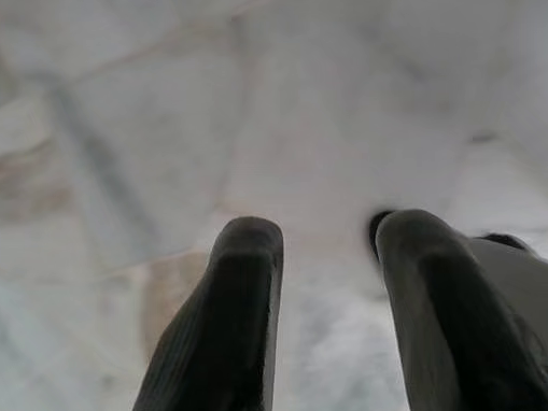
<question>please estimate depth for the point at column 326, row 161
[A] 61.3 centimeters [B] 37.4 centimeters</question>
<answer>[A] 61.3 centimeters</answer>
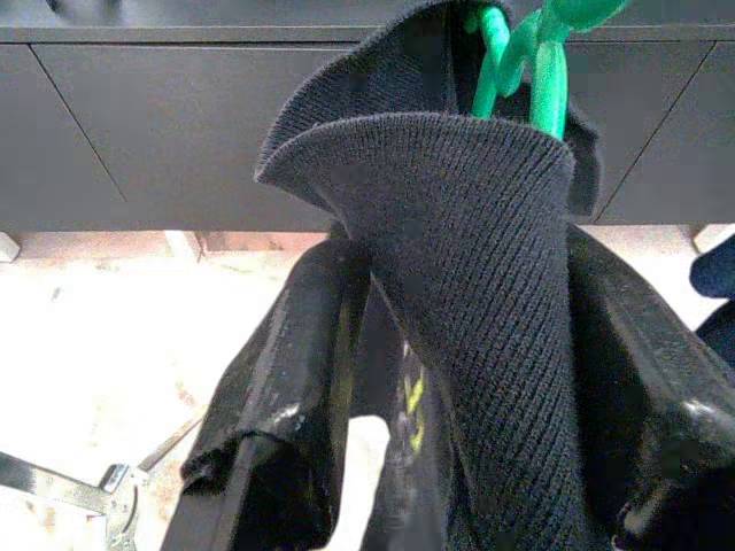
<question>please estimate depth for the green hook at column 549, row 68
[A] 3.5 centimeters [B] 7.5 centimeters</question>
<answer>[B] 7.5 centimeters</answer>
